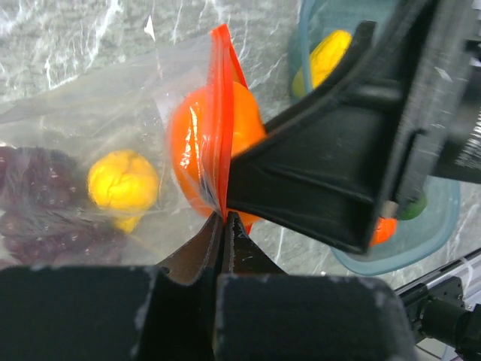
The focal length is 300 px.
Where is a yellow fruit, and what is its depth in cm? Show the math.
Pixel: (122, 180)
Edges: (102, 208), (148, 161)
Apparent size = √((148 − 102)² + (208 − 161)²) = 66 px
True size ≈ 6.3 cm
Distance from the camera = focal length × true size ÷ apparent size = 300 × 6.3 ÷ 66 = 28.6 cm
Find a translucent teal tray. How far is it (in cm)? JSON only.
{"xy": [419, 236], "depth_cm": 43.7}
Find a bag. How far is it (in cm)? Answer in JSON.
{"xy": [104, 153], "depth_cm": 30.7}
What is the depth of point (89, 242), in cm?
29.9
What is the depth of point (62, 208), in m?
0.288
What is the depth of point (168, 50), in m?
0.333
